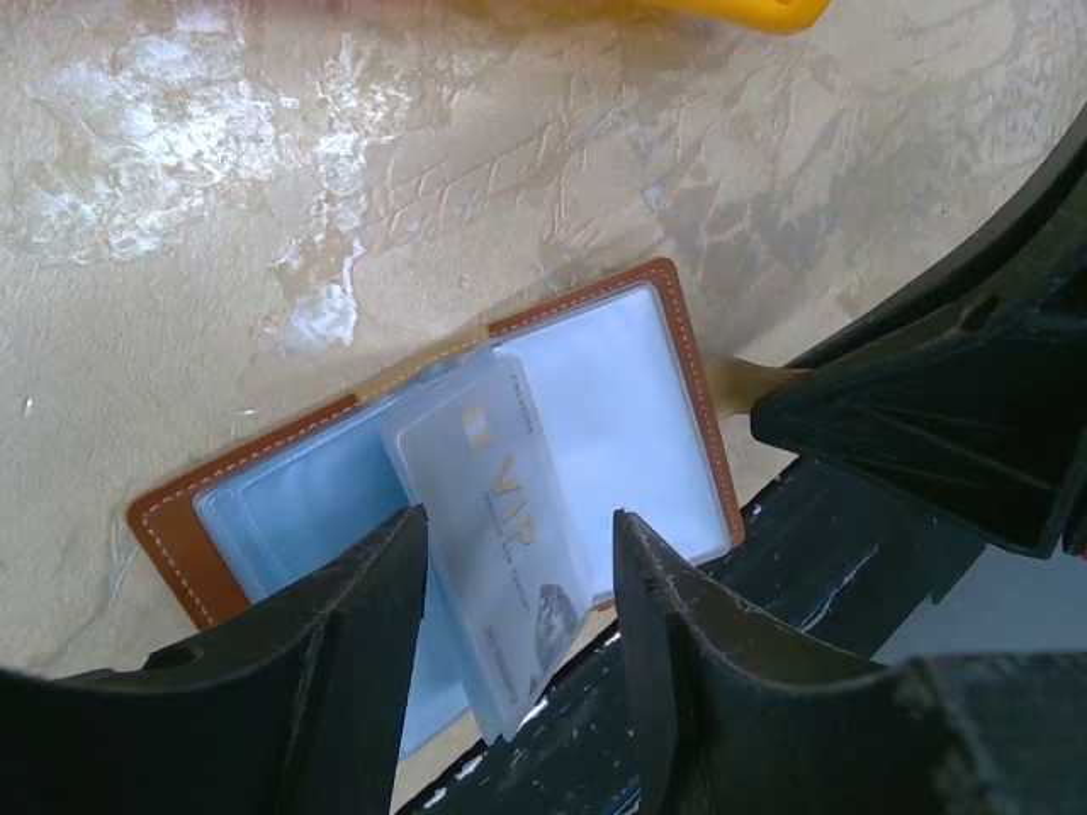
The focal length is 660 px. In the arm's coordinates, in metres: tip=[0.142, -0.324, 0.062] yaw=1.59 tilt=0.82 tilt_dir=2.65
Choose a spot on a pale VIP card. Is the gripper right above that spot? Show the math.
Pale VIP card: pixel (473, 454)
Going straight down, the gripper lands at: (482, 499)
Error right in the image ≈ -0.001 m
Error up in the image ≈ 0.011 m
Image right, in the arm's axes = (cos(yaw), sin(yaw)) = (cos(1.59), sin(1.59)) = (-0.019, 1.000)
Image up, in the arm's axes = (-sin(yaw), cos(yaw)) = (-1.000, -0.019)
Move = error right × image right + error up × image up = -0.001 × (-0.019, 1.000) + 0.011 × (-1.000, -0.019) = (-0.011, -0.001) m
Target = tip + move = (0.142, -0.324) + (-0.011, -0.001) = (0.131, -0.325) m
Distance to move = √((-0.011)² + (-0.001)²) = 0.011 m
Lined up (within 0.02 m)? 0.011 < 0.02, so yes
